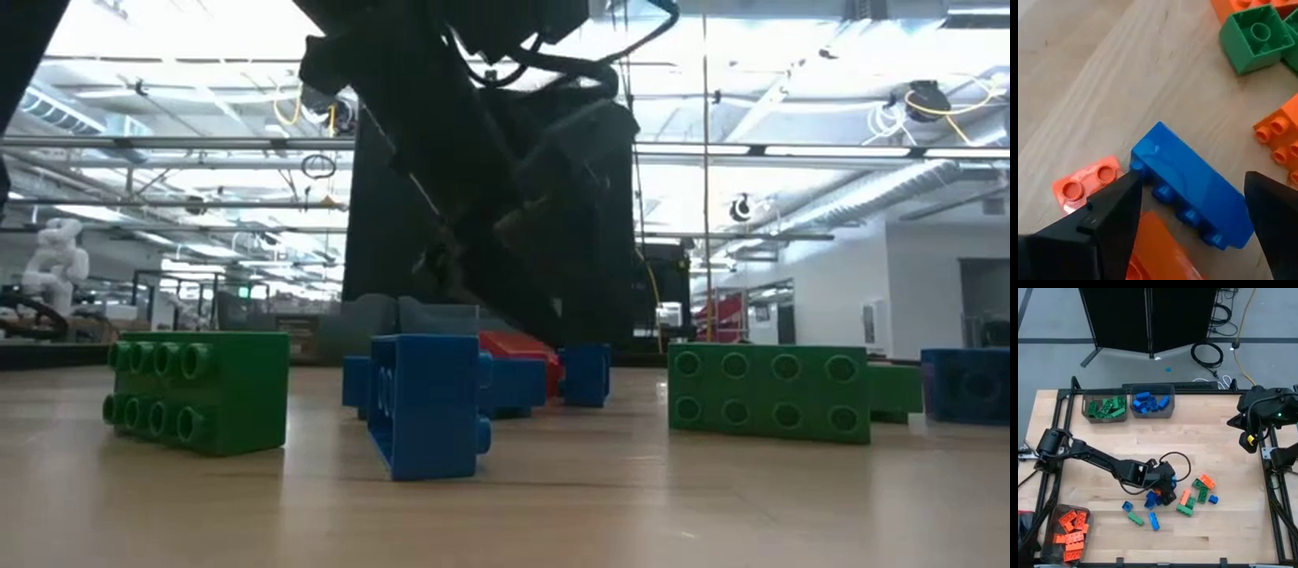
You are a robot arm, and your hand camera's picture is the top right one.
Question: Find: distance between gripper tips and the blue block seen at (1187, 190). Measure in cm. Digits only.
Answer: 0.3

